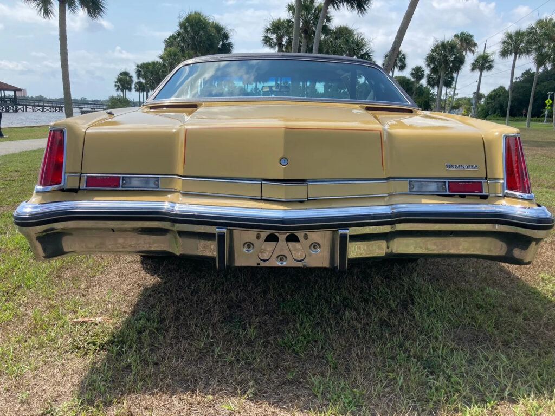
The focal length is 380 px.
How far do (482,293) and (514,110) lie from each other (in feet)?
227

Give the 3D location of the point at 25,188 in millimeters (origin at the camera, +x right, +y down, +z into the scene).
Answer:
(-3677, -289, 5590)

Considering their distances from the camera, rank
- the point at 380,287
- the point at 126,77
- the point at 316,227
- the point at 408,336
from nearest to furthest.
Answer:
the point at 316,227, the point at 408,336, the point at 380,287, the point at 126,77

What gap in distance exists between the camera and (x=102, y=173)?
1.87m

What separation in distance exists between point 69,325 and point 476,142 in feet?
8.18

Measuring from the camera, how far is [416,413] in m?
1.67

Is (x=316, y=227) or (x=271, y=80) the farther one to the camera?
(x=271, y=80)

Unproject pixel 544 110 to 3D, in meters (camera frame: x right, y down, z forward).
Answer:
(39.95, -14.56, 57.28)

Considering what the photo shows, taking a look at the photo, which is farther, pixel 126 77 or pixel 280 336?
pixel 126 77

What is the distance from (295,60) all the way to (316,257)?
1844 millimetres

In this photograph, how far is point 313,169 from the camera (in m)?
1.80

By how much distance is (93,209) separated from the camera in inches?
71.3

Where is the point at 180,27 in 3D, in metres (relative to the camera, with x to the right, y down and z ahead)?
(-6.71, -12.53, 26.53)

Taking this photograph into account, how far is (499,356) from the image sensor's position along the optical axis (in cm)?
202

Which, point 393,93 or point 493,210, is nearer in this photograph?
point 493,210

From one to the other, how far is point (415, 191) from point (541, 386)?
1.09 meters

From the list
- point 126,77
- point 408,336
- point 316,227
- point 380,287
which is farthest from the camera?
point 126,77

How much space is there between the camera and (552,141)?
1919cm

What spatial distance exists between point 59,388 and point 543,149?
17294 mm

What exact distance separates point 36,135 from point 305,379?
55.5 ft

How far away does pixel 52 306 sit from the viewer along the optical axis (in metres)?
2.51

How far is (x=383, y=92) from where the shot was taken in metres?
2.94

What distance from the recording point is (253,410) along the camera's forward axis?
1697mm
